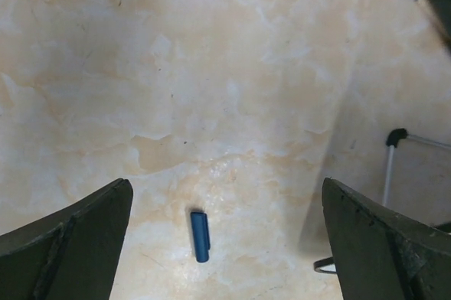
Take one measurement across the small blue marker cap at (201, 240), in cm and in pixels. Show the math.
True span: about 4.4 cm
Endpoints: (197, 209), (204, 261)
Span in the image = sqrt((204 - 197)^2 + (261 - 209)^2) = 52 px
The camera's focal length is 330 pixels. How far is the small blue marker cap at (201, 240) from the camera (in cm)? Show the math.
Distance from the camera = focal length * true span / span in the image = 330 * 4.4 / 52 = 27.9 cm
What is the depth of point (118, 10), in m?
0.231
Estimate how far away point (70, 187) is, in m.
0.233
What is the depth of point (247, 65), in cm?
27.1
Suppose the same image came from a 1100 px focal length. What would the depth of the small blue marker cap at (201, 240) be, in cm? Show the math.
Distance from the camera = focal length * true span / span in the image = 1100 * 4.4 / 52 = 93.1 cm
